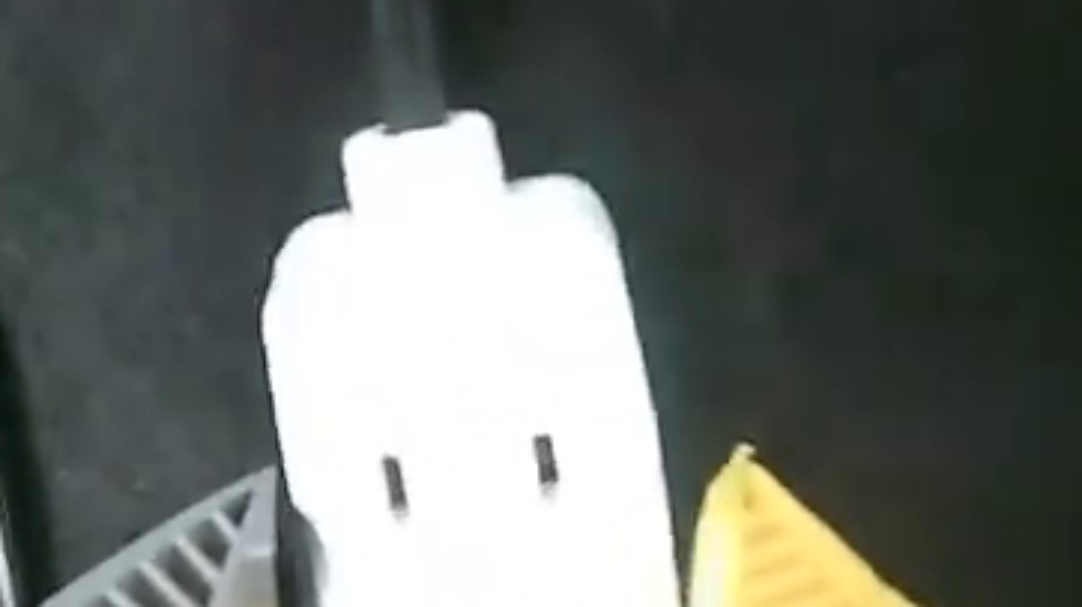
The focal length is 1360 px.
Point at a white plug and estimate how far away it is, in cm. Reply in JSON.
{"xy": [458, 372], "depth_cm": 10.1}
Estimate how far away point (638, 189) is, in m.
0.116
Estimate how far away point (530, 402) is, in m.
0.100
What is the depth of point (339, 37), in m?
0.111
